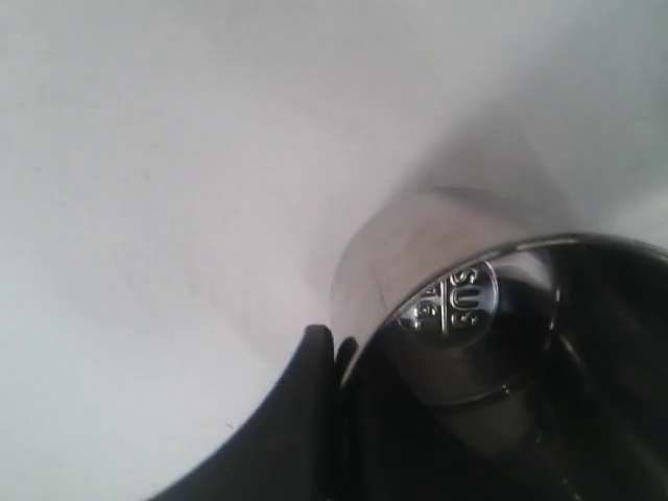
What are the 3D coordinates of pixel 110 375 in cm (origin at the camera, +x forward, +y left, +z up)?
(16.5, 7.1, -4.7)

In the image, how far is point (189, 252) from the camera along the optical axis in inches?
6.64

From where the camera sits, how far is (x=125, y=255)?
16.4 cm

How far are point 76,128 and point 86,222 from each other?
0.029 meters

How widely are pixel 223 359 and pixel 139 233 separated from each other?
0.050m

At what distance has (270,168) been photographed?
174 mm

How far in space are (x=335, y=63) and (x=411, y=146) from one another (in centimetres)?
4.0

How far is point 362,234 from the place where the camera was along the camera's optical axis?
18.0cm

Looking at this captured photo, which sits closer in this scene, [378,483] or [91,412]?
[378,483]

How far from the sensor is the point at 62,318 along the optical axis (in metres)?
0.161

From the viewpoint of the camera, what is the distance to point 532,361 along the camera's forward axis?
0.574ft

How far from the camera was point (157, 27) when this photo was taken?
0.162m

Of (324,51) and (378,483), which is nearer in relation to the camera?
(378,483)

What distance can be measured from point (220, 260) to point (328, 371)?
87mm

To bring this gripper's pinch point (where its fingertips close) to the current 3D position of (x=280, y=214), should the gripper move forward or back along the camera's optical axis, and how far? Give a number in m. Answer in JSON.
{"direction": "forward", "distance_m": 0.056}

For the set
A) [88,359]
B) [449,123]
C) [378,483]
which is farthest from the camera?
[449,123]

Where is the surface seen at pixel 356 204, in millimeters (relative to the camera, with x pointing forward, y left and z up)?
(181, -9, 8)

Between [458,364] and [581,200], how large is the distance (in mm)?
82

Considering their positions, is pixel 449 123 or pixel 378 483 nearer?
pixel 378 483

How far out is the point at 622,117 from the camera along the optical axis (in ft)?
0.665

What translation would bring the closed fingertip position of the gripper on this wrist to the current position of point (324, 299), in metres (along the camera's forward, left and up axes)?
(0.061, 0.005, 0.007)

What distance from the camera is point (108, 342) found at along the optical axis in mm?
164

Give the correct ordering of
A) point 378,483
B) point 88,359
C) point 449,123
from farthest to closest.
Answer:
point 449,123 → point 88,359 → point 378,483

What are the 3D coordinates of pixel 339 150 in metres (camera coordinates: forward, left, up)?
(0.179, -0.003, 0.027)

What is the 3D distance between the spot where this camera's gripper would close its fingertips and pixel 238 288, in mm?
64

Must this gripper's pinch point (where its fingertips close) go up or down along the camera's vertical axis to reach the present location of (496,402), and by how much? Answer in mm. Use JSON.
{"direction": "down", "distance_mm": 26}

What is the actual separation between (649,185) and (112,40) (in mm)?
204
